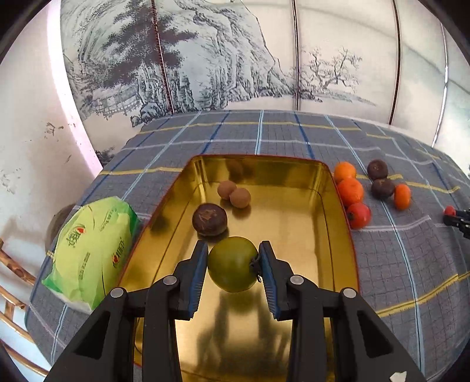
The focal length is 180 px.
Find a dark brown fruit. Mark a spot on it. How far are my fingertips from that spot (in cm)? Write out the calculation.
Where the fingertips would meet: at (233, 247), depth ≈ 13.1 cm
Dark brown fruit: at (209, 220), depth ≈ 18.6 cm
Forward = object depth - fingertip depth = 18.6 - 13.1 = 5.5 cm
Right of the fingertips ≈ -2.5 cm
Down from the fingertips ≈ -1.4 cm
Total distance = √(forward² + right² + down²) = √(5.5² + (-2.5)² + (-1.4)²) = 6.2 cm
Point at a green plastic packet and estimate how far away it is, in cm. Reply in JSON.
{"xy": [90, 253], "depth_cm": 12.2}
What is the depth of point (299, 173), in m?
0.221
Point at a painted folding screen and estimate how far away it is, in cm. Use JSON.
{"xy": [235, 59], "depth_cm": 49.3}
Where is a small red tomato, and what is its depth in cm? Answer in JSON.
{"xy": [359, 215], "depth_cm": 16.7}
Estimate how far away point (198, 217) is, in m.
0.188
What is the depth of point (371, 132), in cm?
39.7
